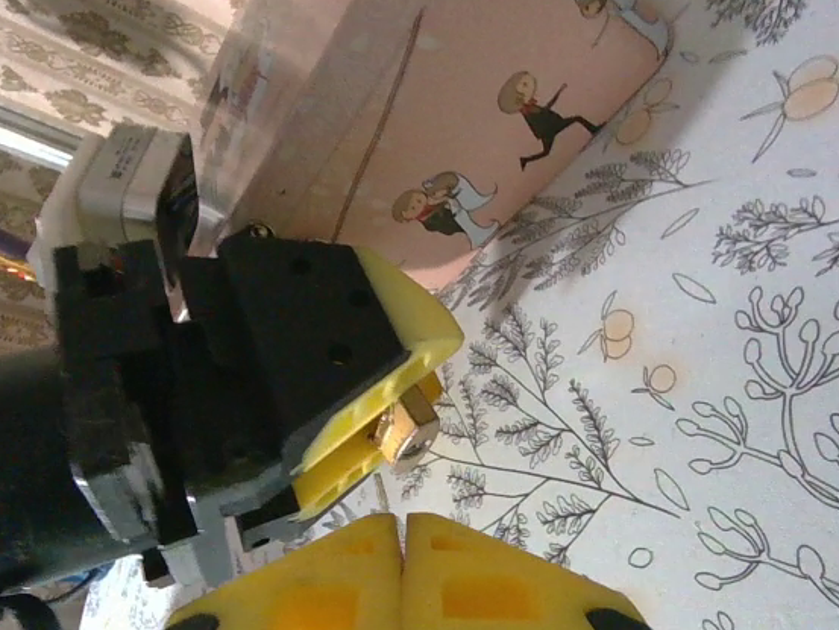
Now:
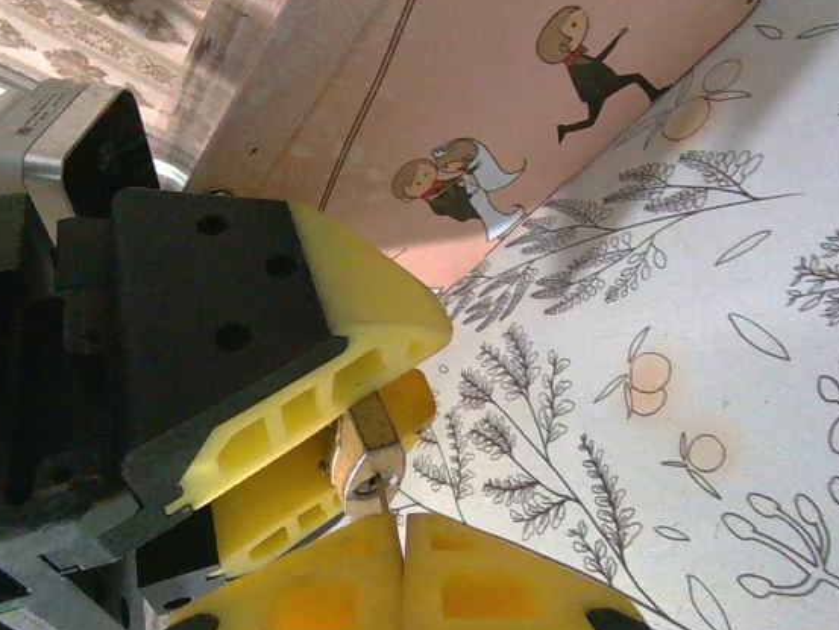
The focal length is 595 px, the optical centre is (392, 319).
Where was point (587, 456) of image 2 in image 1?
[576, 395]
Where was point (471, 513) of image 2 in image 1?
[487, 456]
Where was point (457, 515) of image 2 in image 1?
[475, 461]
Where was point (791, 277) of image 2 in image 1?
[714, 242]
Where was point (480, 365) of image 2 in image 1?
[485, 337]
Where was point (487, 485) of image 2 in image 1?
[499, 431]
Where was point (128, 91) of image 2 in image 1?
[182, 134]
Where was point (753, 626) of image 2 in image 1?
[700, 494]
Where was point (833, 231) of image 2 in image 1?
[740, 206]
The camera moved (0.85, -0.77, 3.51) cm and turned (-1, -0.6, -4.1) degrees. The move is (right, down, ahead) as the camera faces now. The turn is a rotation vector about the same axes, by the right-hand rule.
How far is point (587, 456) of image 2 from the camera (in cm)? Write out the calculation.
In image 1: (576, 395)
Lens distortion: small
With the camera's turn undone = (576, 395) rotated by (1, 0.6, 4.1) degrees = (577, 398)
Shift in y = 398 - 456 = -58 px
Pixels from centre = 398 - 319 = 79 px
Depth = (focal length * move down - pixels from centre * move ahead) / shift = (595 * (-0.77) - 79 * 3.51) / (-58) = (-458.15 - 277.29) / (-58) = -735.44 / (-58) = 12.7 cm
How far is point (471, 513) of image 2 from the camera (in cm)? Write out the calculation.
In image 1: (487, 456)
Lens distortion: small
With the camera's turn undone = (487, 456) rotated by (1, 0.6, 4.1) degrees = (483, 452)
Shift in y = 452 - 513 = -61 px
Pixels from centre = 452 - 319 = 133 px
Depth = (focal length * move down - pixels from centre * move ahead) / shift = (595 * (-0.77) - 133 * 3.51) / (-61) = (-458.15 - 466.83) / (-61) = -924.98 / (-61) = 15.2 cm
